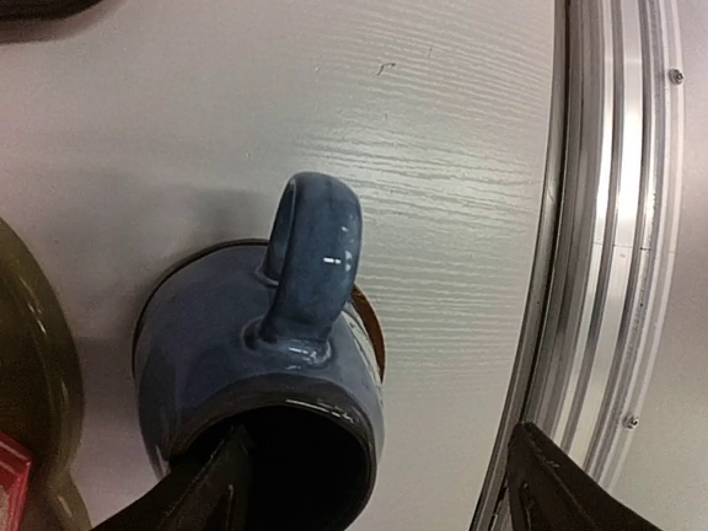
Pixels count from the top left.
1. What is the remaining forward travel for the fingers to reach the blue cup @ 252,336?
1.1 centimeters.
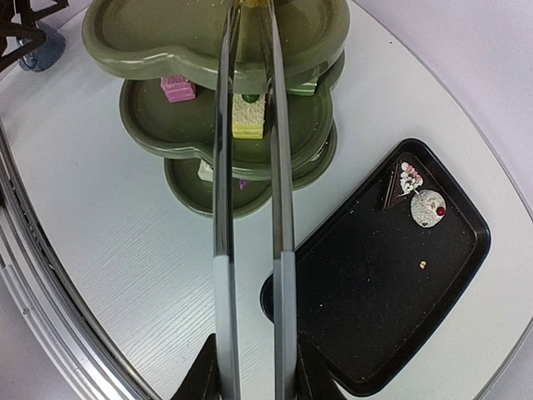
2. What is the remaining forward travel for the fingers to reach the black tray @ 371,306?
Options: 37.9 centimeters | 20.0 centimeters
20.0 centimeters
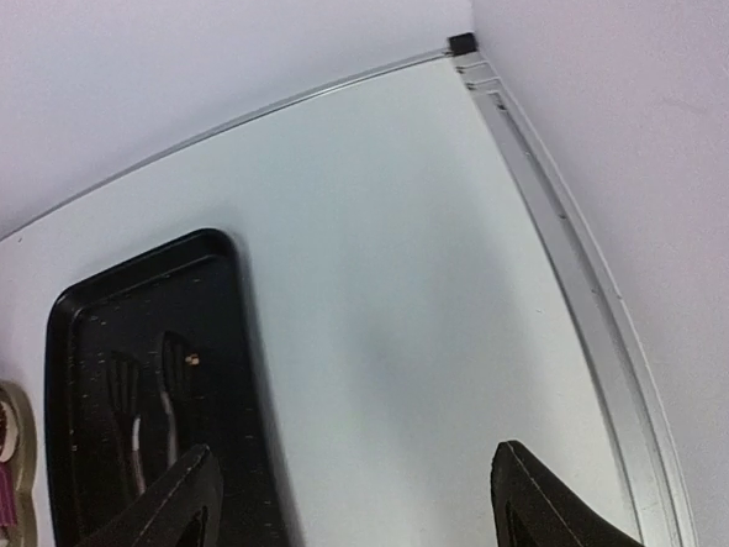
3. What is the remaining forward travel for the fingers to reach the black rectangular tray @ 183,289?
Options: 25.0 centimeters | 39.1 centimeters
25.0 centimeters
